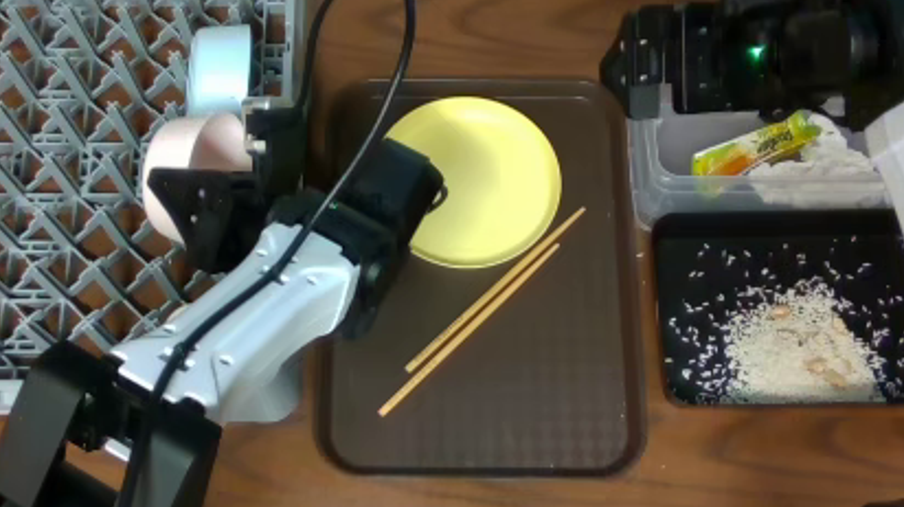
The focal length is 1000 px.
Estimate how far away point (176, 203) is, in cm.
77.7
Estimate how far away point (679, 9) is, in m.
0.60
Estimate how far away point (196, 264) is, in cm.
71.9
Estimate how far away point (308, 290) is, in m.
0.57
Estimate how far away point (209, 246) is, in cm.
71.3
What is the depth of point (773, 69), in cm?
56.8
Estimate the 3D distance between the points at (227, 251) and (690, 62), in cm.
34.3
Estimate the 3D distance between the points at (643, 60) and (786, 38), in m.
0.09
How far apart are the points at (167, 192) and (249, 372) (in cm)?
29.7
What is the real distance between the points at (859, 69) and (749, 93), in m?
0.14
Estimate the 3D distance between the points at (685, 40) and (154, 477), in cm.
39.5
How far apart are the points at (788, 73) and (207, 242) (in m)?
0.40
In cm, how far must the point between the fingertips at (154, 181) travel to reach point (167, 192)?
1.6
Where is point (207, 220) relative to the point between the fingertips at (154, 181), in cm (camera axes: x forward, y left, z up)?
-4.4, -5.0, -3.4
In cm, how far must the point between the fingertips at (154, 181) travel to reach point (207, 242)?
10.1
